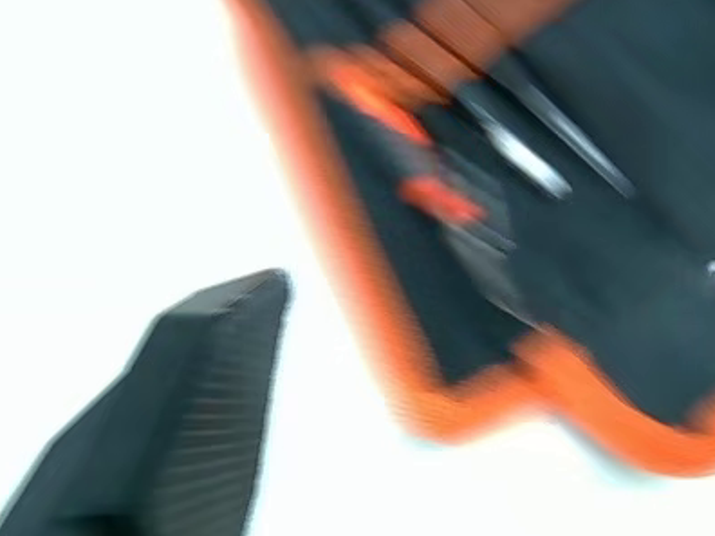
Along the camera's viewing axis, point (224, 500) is 7.9 cm out.
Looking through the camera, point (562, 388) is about 15.6 cm away.
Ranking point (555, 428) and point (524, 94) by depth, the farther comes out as point (524, 94).
